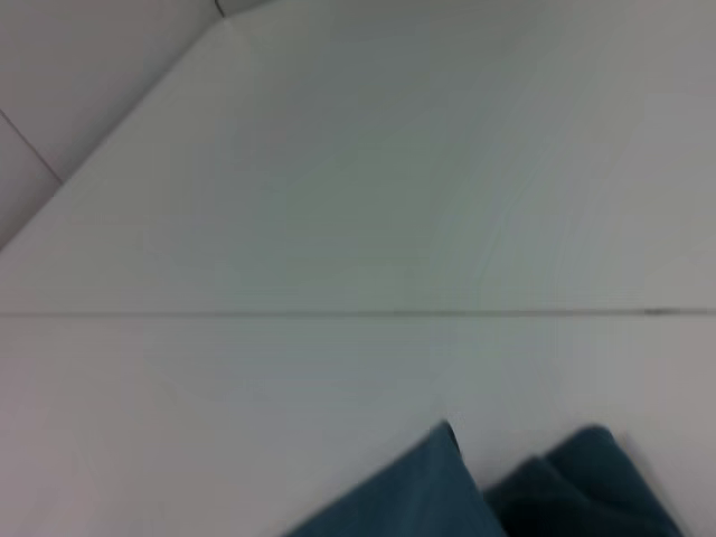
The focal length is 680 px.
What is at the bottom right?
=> It is a folded, dark blue-green piece of fabric.
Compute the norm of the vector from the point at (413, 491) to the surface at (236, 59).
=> About 73.1 cm
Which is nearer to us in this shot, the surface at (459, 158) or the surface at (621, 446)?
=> The surface at (621, 446)
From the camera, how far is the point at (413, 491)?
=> About 30.7 cm
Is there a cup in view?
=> No, there is no cup in view.
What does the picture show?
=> A dark teal piece of fabric lies at the bottom edge of a pale, smooth surface crossed by a thin seam, with more pale panels in the upper left corner.
